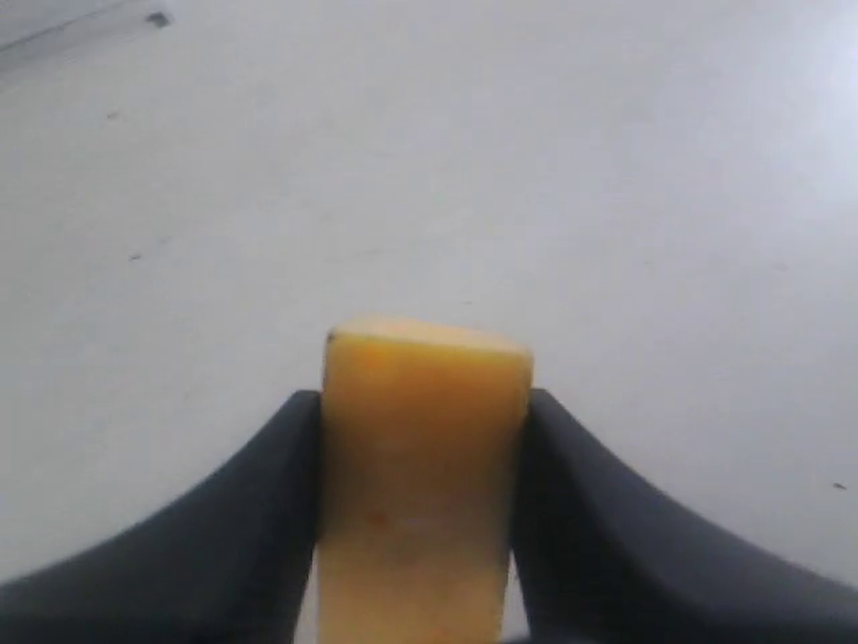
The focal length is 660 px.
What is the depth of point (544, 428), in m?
0.102
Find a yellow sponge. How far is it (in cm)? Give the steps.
Position in the image: (424, 401)
Edge pixels: (323, 478), (512, 496)
Apparent span = √((512 − 323)² + (496 − 478)²) = 190 px
Physical span ≈ 3.0 cm
Depth = focal length × physical span / apparent span = 660 × 3.0 / 190 = 10.4 cm
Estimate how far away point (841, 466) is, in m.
0.220
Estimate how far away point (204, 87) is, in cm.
26.8
